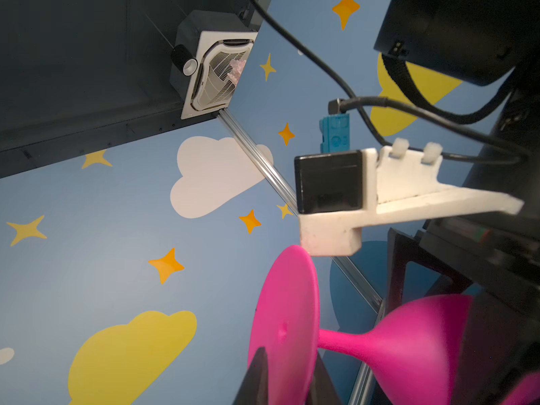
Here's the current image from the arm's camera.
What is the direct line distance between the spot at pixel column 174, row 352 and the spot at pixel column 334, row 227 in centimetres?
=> approx. 48.7cm
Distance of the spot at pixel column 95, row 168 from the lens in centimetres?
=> approx. 53.6cm
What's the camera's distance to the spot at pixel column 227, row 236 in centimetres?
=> approx. 61.4cm
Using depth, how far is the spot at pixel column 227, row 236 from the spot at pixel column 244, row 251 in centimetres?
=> approx. 6.0cm
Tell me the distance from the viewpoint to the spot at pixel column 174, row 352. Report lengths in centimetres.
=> approx. 43.8cm
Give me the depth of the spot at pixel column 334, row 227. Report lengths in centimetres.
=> approx. 9.1cm
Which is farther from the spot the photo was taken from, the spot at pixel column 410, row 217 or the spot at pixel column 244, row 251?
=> the spot at pixel column 244, row 251
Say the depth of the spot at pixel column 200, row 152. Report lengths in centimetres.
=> approx. 69.9cm
